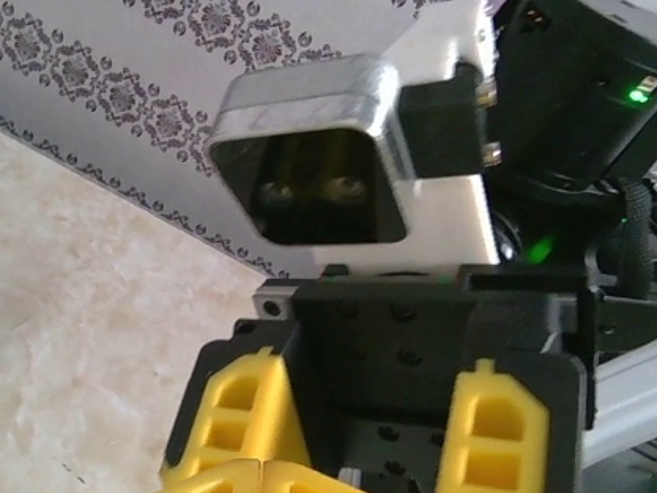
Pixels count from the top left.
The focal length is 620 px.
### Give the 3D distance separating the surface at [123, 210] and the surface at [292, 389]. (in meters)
Around 0.546 meters

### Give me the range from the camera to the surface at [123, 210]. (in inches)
Around 26.1 inches

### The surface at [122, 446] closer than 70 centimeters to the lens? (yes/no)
Yes

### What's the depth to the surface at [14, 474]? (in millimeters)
Around 399 millimeters

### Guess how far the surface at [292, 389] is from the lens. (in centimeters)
Around 16.7 centimeters

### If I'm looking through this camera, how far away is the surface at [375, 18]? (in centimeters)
Around 61.9 centimeters

